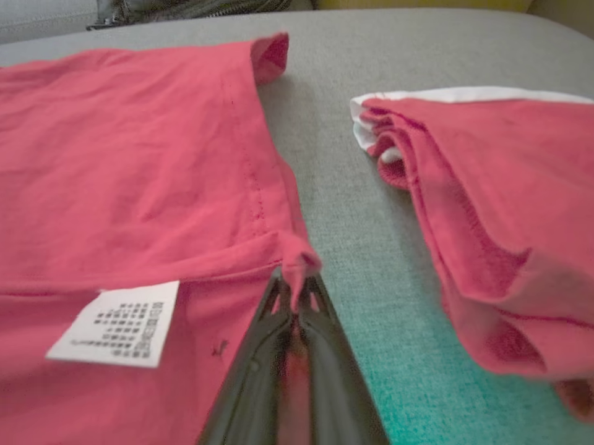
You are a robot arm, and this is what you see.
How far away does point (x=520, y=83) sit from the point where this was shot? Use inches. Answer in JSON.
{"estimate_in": 8.8}
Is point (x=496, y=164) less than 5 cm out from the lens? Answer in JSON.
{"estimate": false}
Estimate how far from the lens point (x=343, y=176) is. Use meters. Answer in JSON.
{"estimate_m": 0.158}
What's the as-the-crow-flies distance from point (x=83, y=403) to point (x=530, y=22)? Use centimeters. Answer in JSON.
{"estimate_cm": 46.7}
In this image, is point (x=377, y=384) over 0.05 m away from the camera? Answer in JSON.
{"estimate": true}
